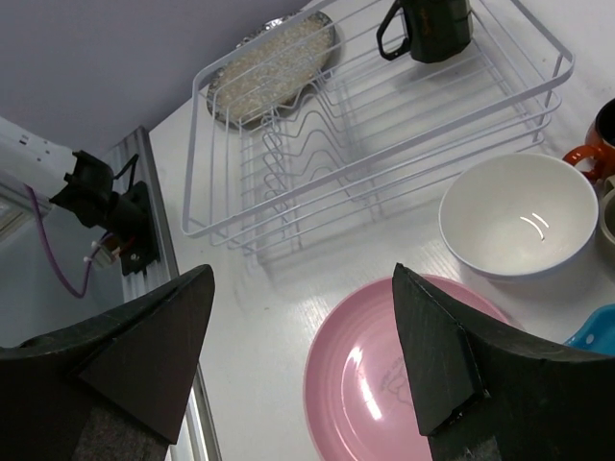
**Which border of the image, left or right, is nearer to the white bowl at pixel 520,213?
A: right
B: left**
A

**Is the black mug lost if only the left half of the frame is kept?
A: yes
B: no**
A

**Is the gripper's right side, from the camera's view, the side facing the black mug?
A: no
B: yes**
B

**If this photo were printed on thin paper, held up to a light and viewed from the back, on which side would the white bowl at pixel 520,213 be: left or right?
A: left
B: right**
A

